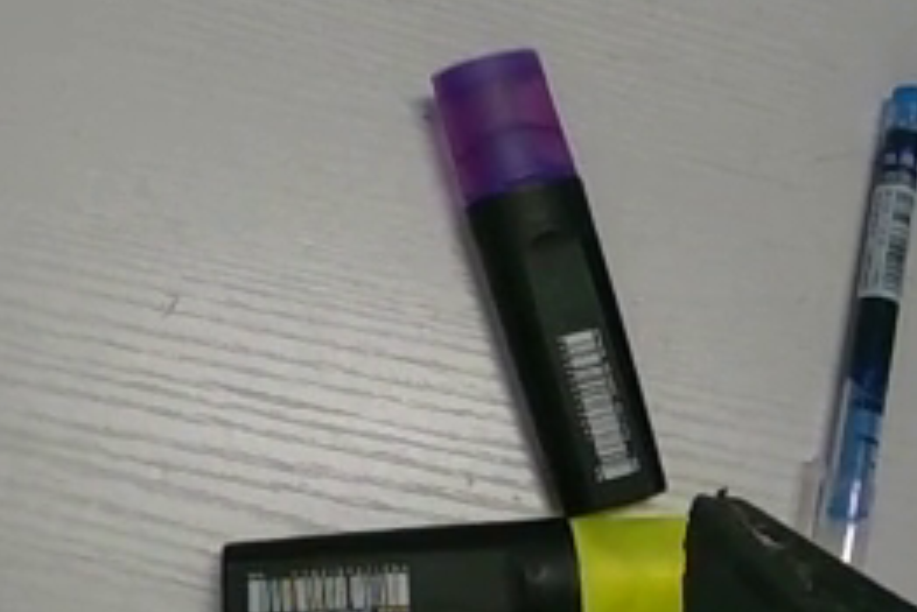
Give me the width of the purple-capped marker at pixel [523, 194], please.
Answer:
2.6 cm
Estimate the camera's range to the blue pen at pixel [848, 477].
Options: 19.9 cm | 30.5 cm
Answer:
30.5 cm
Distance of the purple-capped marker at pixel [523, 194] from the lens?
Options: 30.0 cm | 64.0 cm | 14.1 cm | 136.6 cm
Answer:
30.0 cm
